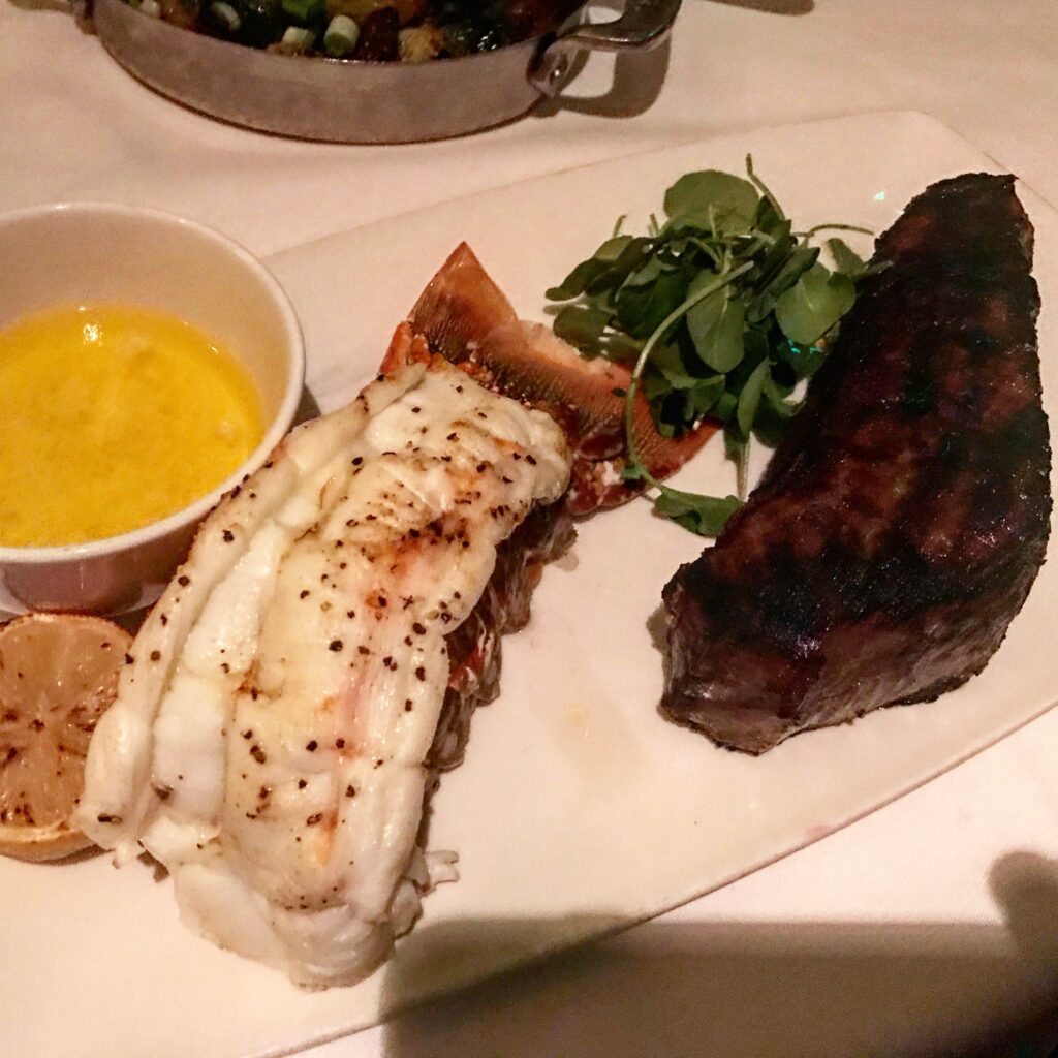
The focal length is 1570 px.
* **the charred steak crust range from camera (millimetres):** 364
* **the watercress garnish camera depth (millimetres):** 411
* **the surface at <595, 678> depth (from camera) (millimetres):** 367
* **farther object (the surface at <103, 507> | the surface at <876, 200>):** surface at <876, 200>
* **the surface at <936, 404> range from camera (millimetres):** 378
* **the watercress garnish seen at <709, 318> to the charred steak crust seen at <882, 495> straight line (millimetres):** 75
